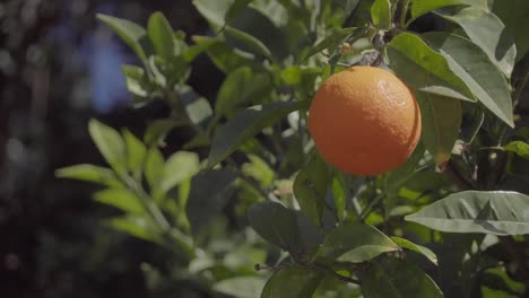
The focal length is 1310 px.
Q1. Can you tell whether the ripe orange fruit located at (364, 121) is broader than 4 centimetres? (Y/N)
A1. Y

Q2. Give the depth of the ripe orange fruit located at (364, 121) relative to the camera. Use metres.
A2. 0.826 metres

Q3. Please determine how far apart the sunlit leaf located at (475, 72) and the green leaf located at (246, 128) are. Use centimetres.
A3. 16.6 centimetres

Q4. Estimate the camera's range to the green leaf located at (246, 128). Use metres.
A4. 0.914 metres

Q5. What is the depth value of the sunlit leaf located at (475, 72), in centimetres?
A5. 85.0 centimetres

